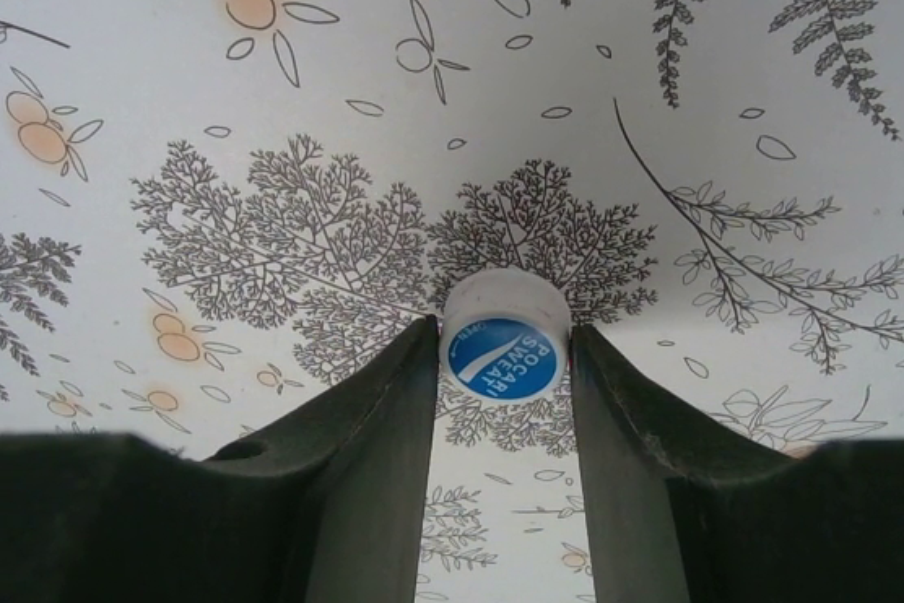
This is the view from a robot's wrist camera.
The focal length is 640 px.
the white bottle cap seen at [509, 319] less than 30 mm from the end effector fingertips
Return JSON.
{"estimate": true}
